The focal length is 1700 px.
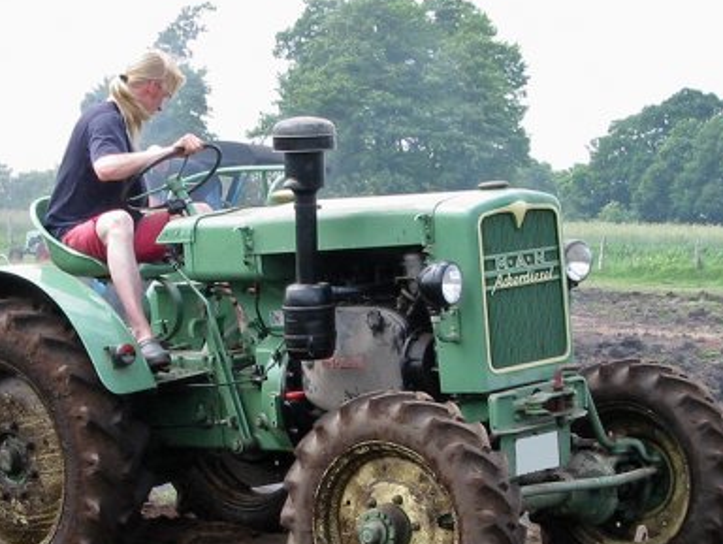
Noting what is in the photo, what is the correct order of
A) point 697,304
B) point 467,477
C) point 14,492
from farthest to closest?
point 697,304, point 14,492, point 467,477

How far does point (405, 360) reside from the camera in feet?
22.4

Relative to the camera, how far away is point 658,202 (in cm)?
5751

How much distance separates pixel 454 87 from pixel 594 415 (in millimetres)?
31744

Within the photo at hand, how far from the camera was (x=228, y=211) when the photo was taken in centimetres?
750

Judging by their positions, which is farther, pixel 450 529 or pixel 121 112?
pixel 121 112

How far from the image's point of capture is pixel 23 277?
730 cm

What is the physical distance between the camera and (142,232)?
7.65 metres

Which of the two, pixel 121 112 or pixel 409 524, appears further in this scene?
pixel 121 112

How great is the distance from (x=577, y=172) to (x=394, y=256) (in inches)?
2185

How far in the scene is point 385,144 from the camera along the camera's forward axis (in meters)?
36.7

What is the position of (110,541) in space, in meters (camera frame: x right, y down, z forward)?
(-1.05, 1.12, 7.03)

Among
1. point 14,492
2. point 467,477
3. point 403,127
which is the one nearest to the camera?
point 467,477

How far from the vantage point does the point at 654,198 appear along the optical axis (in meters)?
57.4

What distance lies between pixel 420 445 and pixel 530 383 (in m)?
0.92

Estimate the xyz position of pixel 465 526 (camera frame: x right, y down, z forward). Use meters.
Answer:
(0.37, 0.90, 6.03)

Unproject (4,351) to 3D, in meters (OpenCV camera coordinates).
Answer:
(-1.52, 0.34, 7.23)

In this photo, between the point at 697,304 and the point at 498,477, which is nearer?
the point at 498,477

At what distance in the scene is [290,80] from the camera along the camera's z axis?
3853 cm

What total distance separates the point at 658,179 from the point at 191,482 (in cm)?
5064

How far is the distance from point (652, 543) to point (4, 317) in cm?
293

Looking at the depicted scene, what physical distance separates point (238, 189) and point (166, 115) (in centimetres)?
1847

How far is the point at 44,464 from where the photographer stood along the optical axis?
7.33m
